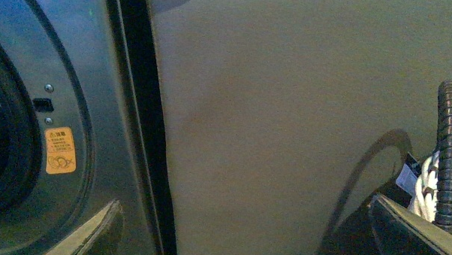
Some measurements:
[request] If I'm looking through this camera, how far away is the washing machine at (x=60, y=151) (cm)? Leave out the unit.
[reply] 33.1
[request] If I'm looking through this camera, how far away is the ribbed hose at (x=442, y=205) (cm)? Leave out the unit.
[reply] 18.8
[request] Report the ribbed hose at (x=442, y=205)'s offset above or below the gripper's aim line in the tool frame. Report lengths in cm. Leave out the unit. Count up as positive.
[reply] -6.3
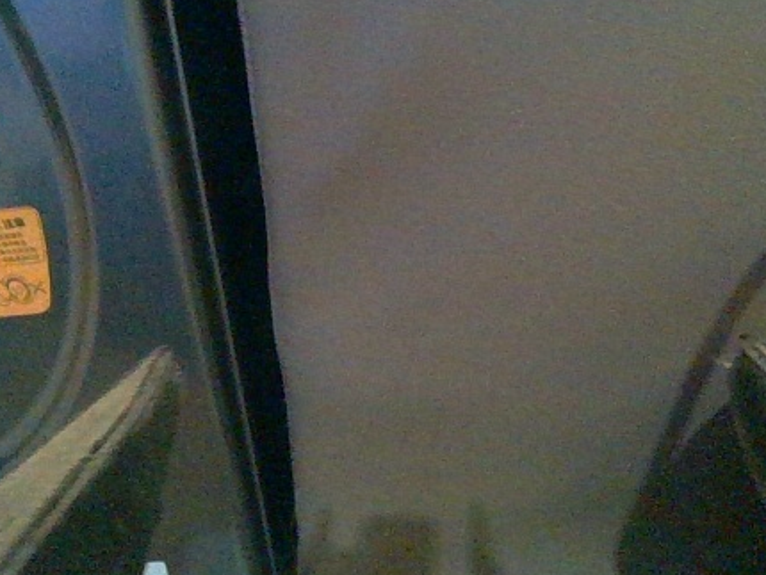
[request] If I'm looking through this camera, how far away is the washing machine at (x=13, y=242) (cm)? Leave out the unit.
[reply] 31.9
